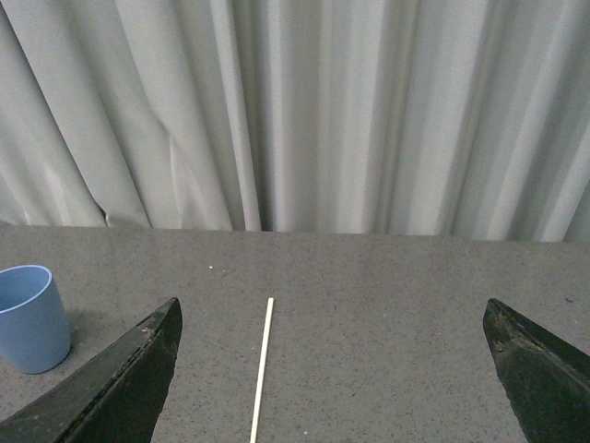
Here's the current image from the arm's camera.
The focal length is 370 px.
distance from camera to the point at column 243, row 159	60 cm
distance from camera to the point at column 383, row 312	49 cm
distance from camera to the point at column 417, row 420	36 cm
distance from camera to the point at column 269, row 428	36 cm
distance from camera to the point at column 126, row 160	64 cm
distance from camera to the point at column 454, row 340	45 cm
